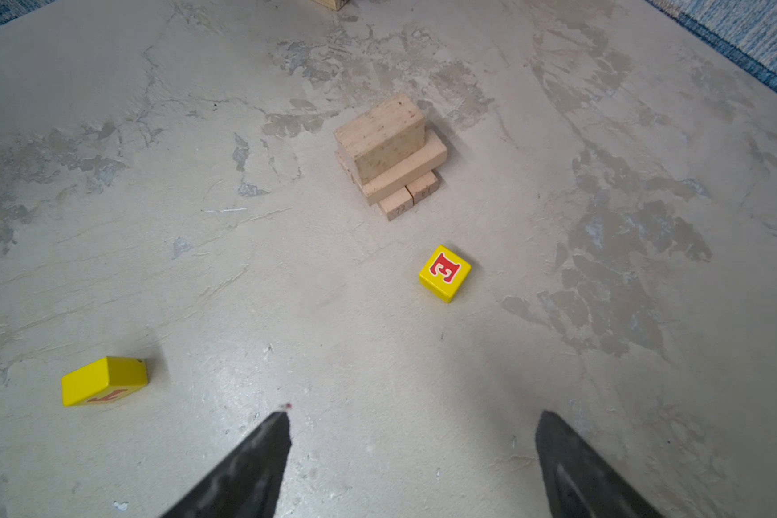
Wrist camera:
Were the yellow block @ (111, 377) dragged directly away from the gripper, would it drift right or left in this view?

Left.

After rotating this photo by 360 degrees, is the yellow block @ (111, 377) to the left or right of the lettered yellow cube @ (446, 270)?

Left.

